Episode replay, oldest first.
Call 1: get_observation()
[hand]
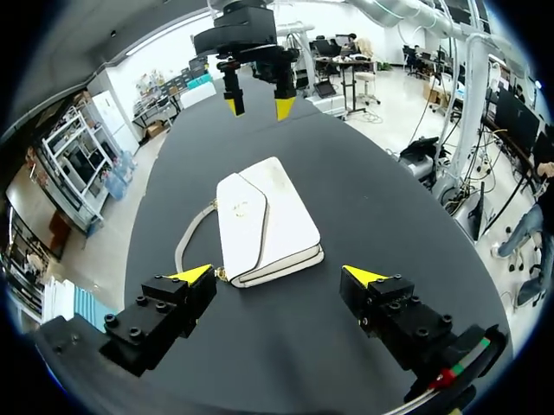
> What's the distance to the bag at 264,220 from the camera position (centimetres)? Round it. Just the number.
26
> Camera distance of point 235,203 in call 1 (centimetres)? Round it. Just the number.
29
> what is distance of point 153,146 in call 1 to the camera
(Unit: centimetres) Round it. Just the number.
354
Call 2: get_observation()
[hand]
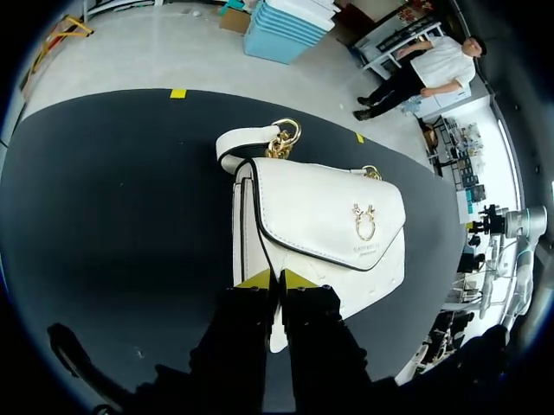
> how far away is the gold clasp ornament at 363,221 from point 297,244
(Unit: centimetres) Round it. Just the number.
7
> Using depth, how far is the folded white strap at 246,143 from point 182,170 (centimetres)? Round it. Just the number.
6
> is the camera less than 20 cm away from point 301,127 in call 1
Nope
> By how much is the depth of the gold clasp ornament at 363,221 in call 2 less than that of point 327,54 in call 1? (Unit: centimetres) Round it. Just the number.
170
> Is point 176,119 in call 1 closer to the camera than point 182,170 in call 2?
Nope
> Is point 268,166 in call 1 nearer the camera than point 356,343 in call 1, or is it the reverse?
point 356,343 in call 1
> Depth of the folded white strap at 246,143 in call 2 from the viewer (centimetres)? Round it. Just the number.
15
